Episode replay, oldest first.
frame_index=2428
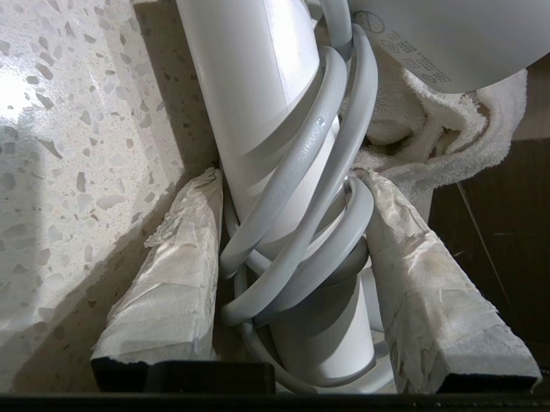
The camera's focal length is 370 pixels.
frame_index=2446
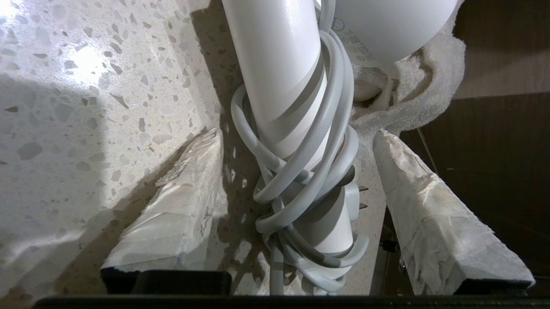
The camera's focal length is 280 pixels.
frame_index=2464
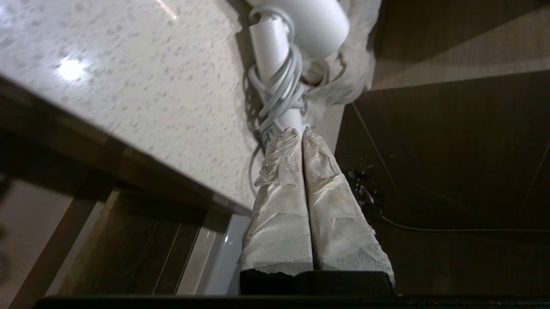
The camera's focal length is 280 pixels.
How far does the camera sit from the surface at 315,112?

Depth: 38.9 cm.

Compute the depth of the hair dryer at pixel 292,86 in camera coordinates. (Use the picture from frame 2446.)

It's about 11.2 cm away.

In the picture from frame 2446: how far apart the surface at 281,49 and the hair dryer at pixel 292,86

I'd say 1.4 cm.

